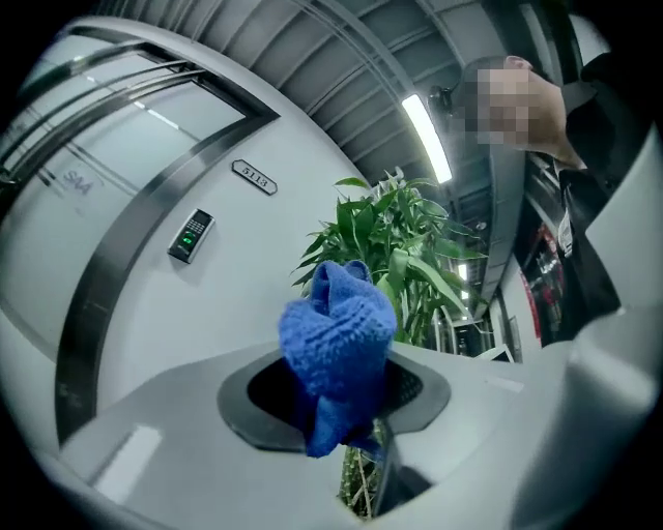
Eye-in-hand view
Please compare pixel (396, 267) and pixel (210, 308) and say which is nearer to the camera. pixel (396, 267)
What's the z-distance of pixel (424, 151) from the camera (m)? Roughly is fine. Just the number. 1.64
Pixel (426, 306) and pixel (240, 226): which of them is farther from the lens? pixel (240, 226)
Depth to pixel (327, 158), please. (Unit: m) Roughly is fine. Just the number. 1.41
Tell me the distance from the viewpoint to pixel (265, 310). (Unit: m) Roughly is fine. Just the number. 0.56
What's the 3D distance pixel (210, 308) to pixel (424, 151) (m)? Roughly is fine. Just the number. 2.61
